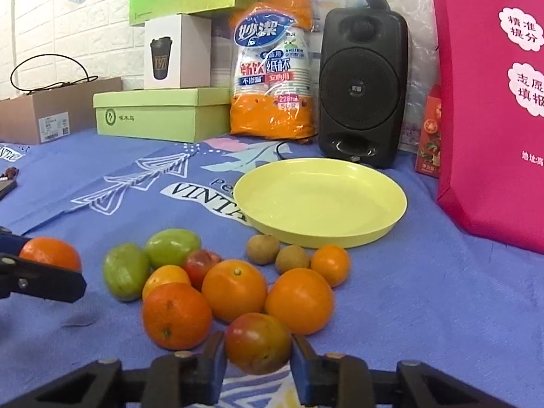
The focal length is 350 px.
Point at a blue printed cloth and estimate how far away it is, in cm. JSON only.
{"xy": [530, 328], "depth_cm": 21.4}
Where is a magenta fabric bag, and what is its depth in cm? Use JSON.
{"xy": [499, 38], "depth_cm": 29.5}
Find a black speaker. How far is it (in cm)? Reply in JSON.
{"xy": [365, 42], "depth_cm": 41.5}
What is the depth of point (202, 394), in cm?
9.1
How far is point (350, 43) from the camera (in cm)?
42.2
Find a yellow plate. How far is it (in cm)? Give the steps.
Pixel: (316, 204)
Endpoints: (236, 203), (406, 203)
Size in the image = 406 - 236 = 170 px
Physical size ≈ 18.6 cm
Distance from the camera = focal length · physical size / size in the image = 350 · 18.6 / 170 = 38.3 cm
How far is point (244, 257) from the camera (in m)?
0.30
